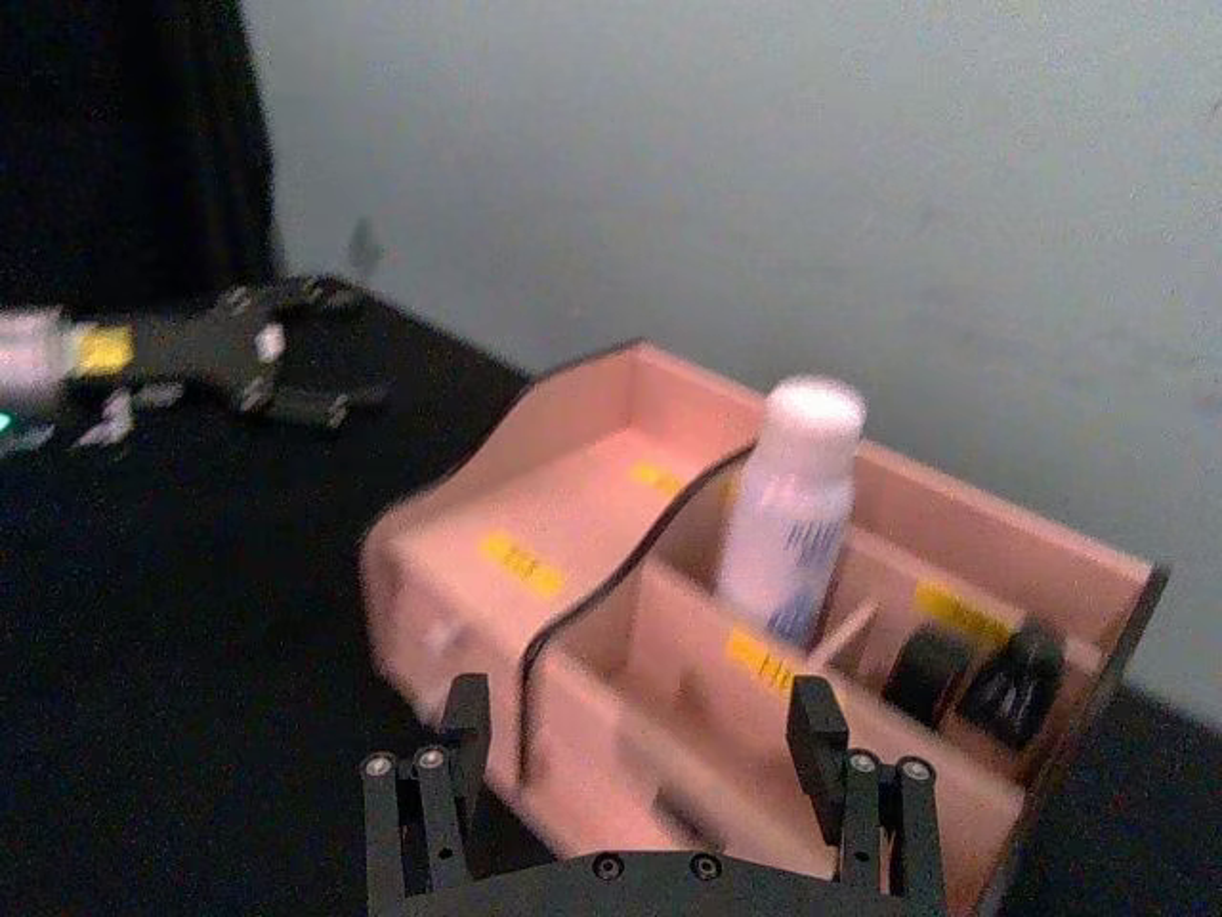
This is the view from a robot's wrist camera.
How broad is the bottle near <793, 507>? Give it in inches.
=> 1.7
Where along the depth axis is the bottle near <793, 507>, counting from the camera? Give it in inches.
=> 10.7
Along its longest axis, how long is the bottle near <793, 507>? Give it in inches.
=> 3.9
